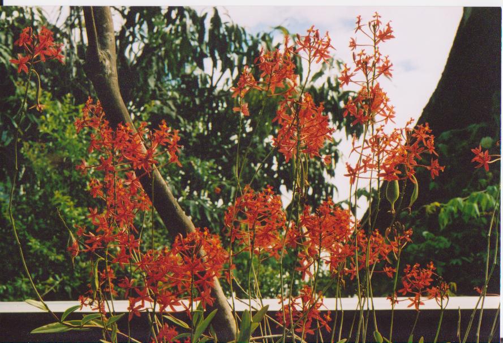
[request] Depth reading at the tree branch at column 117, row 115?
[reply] 44.7 inches
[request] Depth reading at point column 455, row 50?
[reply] 65.9 inches
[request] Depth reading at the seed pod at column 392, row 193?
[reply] 38.8 inches
